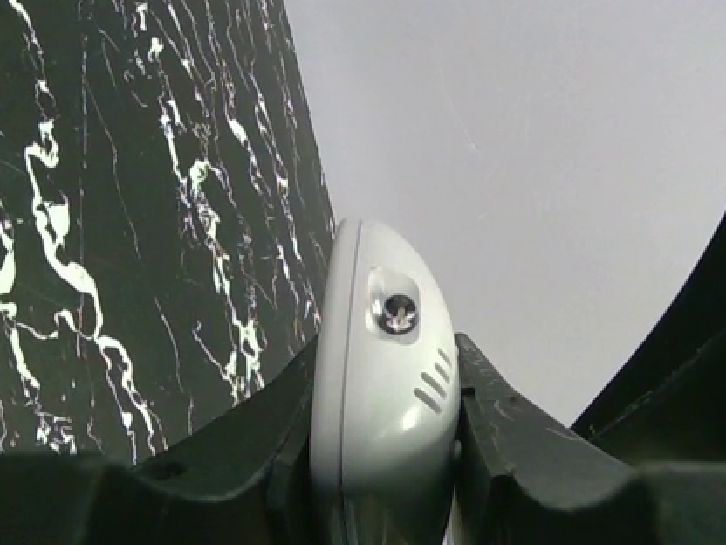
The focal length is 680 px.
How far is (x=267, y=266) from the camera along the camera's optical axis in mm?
512

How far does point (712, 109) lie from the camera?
0.65 metres

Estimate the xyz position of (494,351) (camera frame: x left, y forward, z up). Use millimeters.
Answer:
(-148, 755, -88)

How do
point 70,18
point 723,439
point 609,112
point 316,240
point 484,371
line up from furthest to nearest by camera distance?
point 609,112 > point 316,240 > point 70,18 > point 723,439 > point 484,371

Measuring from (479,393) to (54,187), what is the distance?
0.851 feet

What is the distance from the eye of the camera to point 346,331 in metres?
0.09

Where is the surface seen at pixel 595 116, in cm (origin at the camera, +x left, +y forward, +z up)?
(-23.6, 67.2, 15.8)

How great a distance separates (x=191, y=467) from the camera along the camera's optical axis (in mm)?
77

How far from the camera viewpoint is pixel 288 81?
625 millimetres

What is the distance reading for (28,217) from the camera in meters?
0.29

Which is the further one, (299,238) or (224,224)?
(299,238)

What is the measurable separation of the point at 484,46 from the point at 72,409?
542 mm

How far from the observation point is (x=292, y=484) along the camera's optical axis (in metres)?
0.08

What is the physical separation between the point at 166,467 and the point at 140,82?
34.9 cm

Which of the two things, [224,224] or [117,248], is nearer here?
[117,248]

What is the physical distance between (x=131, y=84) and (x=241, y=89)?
15.1cm

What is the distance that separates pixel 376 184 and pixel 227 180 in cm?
29.2

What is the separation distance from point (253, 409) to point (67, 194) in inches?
9.86

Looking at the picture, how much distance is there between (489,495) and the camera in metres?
0.07

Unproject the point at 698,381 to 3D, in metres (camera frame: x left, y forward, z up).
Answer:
(-0.076, 0.149, -0.025)

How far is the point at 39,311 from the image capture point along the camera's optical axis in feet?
0.93

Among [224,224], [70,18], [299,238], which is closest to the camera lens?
[70,18]
